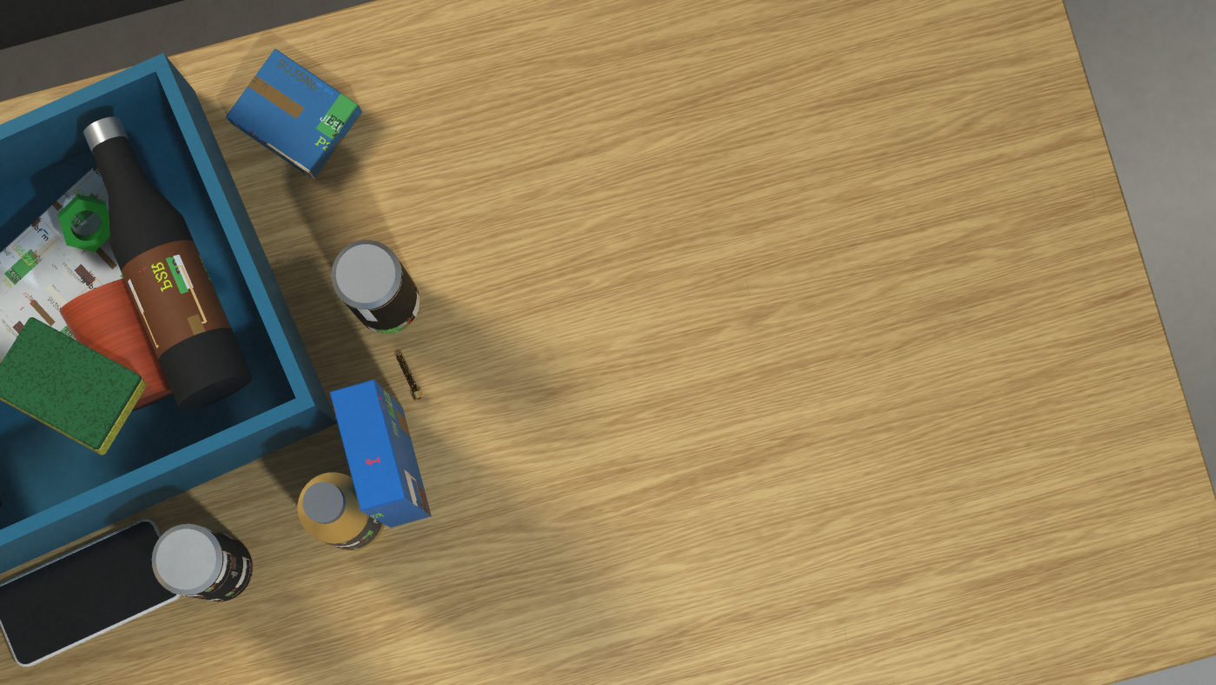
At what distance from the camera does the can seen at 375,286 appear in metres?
1.81 m or so.
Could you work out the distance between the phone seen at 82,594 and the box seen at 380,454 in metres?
They're about 0.32 m apart.
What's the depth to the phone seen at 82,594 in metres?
It's about 1.91 m away.
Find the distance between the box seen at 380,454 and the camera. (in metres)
The camera is 1.75 m from the box seen at 380,454.
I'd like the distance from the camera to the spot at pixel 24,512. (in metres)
About 1.93 m from the camera.
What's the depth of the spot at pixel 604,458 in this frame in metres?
1.92 m.
